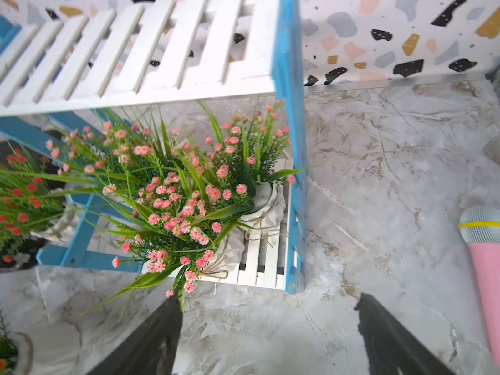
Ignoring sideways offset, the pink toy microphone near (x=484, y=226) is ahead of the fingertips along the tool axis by 0.16m.
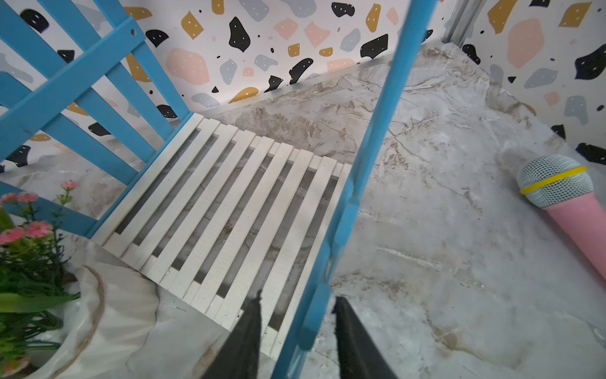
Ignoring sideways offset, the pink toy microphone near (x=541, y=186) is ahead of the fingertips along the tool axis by 0.14m.
